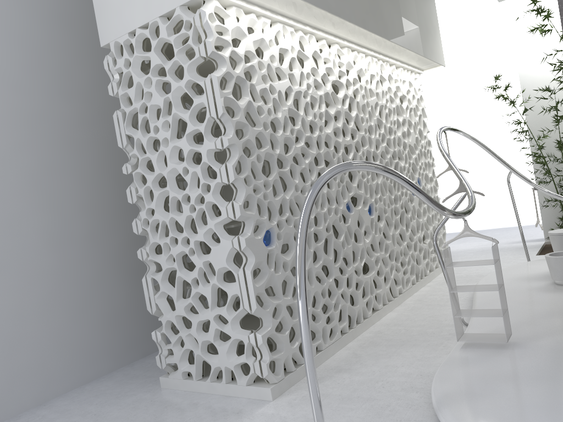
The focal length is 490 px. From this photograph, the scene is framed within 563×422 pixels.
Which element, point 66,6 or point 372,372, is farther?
point 66,6

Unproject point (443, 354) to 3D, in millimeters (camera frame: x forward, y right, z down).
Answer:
(4061, 1353, 1198)

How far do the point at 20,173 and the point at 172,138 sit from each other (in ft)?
5.67

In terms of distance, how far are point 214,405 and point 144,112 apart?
2481 millimetres

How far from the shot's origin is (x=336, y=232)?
5.10 m

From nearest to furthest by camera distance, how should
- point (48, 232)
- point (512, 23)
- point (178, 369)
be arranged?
point (178, 369), point (48, 232), point (512, 23)

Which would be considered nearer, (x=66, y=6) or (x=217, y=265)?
(x=217, y=265)

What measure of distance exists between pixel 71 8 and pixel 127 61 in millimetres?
1729

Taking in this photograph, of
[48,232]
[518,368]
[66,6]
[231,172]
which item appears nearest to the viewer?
[518,368]

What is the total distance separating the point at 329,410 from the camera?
11.1 ft

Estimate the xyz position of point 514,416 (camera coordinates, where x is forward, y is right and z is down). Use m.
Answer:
(2.60, 1.24, 1.10)

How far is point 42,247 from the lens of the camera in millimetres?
4716

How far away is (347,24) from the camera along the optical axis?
5002 mm

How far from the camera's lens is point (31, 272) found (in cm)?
460

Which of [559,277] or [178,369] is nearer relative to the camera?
[178,369]

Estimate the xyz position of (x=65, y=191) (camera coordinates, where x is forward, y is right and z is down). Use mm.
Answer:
(4994, -2210, -200)

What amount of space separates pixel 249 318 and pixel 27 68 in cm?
330

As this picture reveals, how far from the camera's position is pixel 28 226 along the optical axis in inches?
182

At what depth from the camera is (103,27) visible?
4298 mm

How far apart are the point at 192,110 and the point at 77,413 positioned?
2.73m

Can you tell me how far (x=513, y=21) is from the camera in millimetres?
8449

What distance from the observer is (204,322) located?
4076mm

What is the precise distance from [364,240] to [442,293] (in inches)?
59.9
